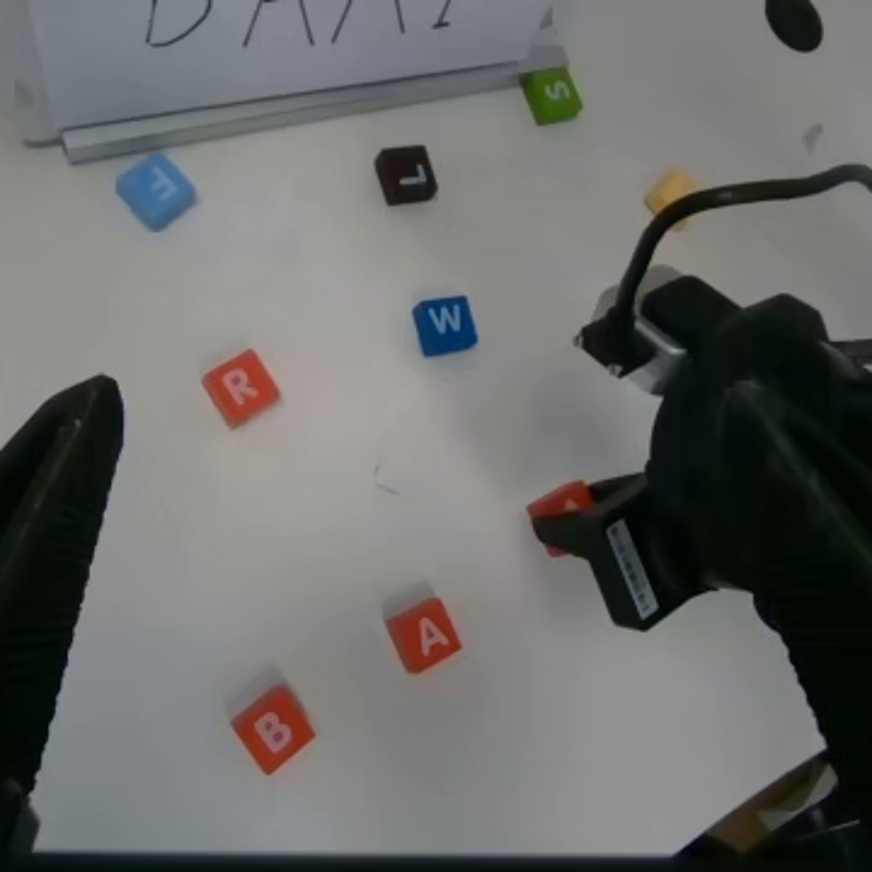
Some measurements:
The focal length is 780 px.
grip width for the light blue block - 0.034 meters
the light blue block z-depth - 0.412 meters
